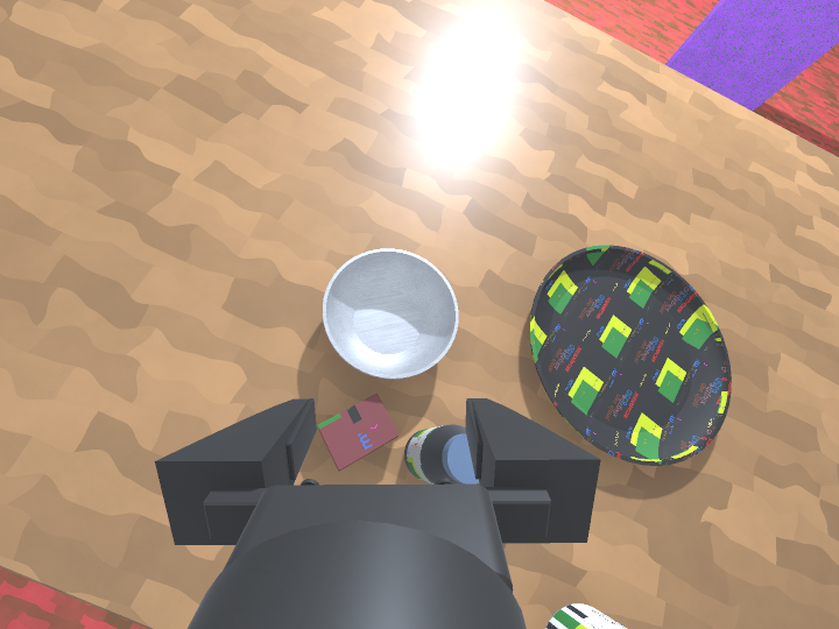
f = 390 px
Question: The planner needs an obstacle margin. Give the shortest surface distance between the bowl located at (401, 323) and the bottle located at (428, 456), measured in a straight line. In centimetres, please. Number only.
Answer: 4.6

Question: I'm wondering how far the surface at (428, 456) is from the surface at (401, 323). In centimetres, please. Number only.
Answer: 14.8

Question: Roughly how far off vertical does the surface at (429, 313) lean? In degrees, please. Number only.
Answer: 57

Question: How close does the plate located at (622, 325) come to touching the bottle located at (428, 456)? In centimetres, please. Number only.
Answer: 10.4

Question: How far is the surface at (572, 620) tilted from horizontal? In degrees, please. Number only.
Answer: 90

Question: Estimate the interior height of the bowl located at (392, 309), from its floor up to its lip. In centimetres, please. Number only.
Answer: 3.4

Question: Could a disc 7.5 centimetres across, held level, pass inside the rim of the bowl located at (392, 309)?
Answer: Yep

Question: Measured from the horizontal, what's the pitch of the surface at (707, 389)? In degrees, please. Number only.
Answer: 26

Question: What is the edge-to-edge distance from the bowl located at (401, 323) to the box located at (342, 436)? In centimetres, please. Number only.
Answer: 1.3

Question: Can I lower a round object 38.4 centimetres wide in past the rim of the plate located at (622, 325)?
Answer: Nope

